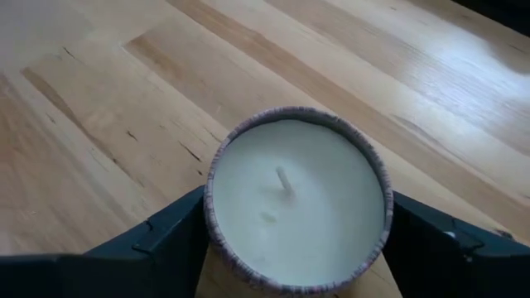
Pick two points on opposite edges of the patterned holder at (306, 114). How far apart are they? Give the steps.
Physical size ~ 5.9 cm
Edge pixels: (204, 201), (392, 201)
Size in the image = 392 - 204 = 188 px
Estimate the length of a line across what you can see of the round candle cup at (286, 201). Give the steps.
Physical size ~ 5.9 cm
Edge pixels: (204, 201), (392, 201)
Size in the image = 392 - 204 = 188 px
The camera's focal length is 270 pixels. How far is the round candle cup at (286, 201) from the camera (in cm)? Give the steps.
Distance from the camera = focal length * physical size / size in the image = 270 * 5.9 / 188 = 8.5 cm
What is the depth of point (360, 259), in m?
0.077
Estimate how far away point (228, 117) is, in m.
0.137
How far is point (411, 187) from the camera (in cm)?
12.5
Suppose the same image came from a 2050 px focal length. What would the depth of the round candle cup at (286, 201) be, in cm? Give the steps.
Distance from the camera = focal length * physical size / size in the image = 2050 * 5.9 / 188 = 64.3 cm
